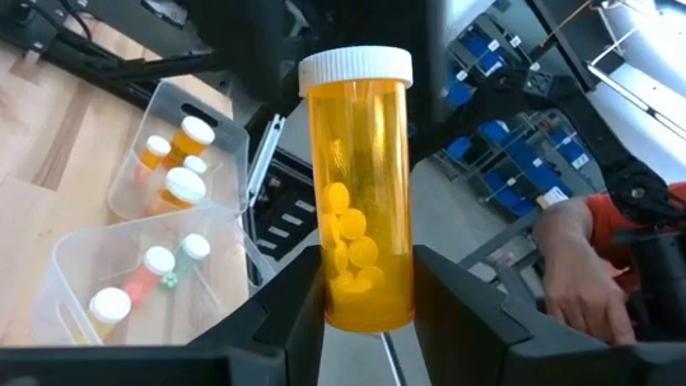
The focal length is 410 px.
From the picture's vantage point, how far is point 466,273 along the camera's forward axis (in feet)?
0.285

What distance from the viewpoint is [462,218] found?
4.877 metres

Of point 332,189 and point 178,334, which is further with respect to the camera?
point 178,334

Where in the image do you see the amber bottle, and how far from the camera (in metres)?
[359,189], 0.097 metres

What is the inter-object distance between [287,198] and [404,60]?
70.0 centimetres

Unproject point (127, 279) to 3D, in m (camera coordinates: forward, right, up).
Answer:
(0.403, -0.216, -0.087)

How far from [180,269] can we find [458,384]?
0.393 m

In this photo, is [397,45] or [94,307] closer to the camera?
[397,45]

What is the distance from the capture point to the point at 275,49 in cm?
7.9

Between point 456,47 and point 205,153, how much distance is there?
5.065 meters

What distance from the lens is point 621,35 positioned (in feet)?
15.999

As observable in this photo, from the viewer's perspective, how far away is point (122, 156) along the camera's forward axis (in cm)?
50.6

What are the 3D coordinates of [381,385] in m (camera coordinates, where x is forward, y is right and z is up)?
(1.939, 0.177, -0.903)

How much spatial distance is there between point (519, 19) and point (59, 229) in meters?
5.711

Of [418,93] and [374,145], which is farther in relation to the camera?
[418,93]

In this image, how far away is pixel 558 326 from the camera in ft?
0.211

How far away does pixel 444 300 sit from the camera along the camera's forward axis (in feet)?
0.261

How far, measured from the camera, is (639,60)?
4.826 meters
